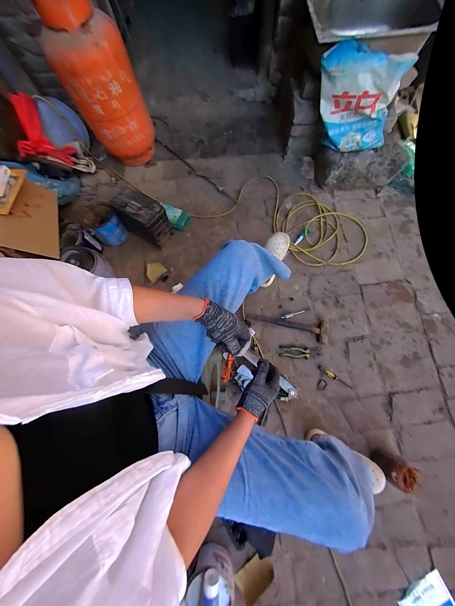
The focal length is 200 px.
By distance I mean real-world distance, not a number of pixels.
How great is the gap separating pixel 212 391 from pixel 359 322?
72.8 cm

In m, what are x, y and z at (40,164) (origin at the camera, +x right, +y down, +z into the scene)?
(-0.973, -0.722, 1.050)

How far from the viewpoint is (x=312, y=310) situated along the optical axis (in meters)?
0.955

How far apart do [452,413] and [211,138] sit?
1.805m

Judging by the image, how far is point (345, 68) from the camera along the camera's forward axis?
2.477 ft

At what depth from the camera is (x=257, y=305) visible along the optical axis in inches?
38.09

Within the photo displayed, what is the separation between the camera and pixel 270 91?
3.818ft

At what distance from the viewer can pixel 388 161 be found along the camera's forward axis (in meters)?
0.945

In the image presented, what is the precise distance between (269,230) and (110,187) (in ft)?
3.219

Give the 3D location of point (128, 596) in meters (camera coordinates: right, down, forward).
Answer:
(-0.087, 0.257, 0.177)

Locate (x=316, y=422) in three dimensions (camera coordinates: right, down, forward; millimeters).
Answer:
(360, 483, 816)

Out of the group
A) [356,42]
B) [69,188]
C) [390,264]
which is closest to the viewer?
[356,42]

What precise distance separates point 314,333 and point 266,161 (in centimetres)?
102.0

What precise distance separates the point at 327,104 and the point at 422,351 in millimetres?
1136

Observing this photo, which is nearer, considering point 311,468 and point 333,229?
point 311,468

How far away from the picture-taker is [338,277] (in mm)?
976

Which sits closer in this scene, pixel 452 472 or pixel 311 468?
pixel 311 468

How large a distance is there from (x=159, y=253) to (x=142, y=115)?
0.679m

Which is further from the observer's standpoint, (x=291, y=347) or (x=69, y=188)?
(x=69, y=188)

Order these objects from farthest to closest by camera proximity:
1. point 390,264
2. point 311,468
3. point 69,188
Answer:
point 69,188 → point 390,264 → point 311,468

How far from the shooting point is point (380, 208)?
3.539 feet

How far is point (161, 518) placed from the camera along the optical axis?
0.243 meters

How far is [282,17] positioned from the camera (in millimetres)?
882
